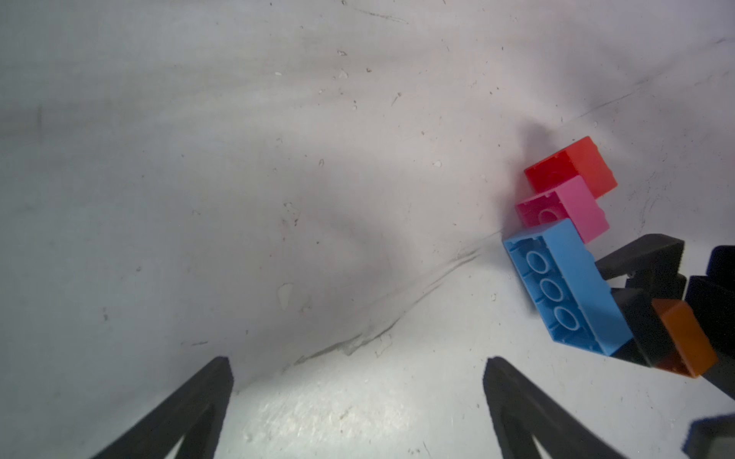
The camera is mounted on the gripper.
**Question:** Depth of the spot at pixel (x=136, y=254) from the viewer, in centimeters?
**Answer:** 10.0 cm, roughly.

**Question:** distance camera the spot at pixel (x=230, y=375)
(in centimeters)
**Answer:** 9.6 cm or so.

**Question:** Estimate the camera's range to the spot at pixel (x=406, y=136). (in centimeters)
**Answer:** The camera is 14.3 cm from the spot at pixel (x=406, y=136).

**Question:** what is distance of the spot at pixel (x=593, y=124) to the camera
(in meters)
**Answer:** Maybe 0.203 m.

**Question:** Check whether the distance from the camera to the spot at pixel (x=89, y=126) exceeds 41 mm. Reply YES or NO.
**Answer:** YES

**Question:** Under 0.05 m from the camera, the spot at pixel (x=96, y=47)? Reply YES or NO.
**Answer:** NO

